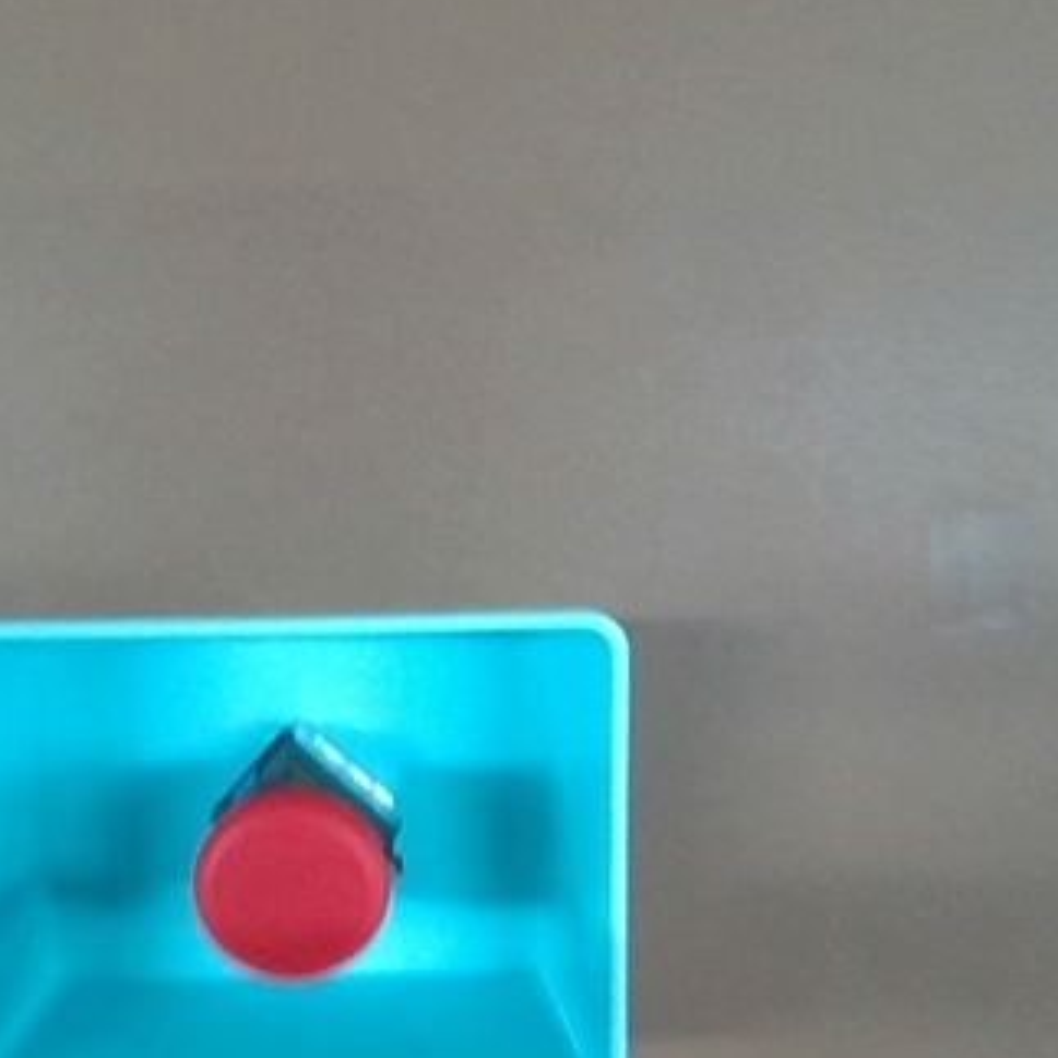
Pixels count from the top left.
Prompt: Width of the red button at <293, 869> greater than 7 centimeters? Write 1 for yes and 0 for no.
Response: 0

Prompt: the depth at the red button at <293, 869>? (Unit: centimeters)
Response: It's roughly 24.4 centimeters from the lens.

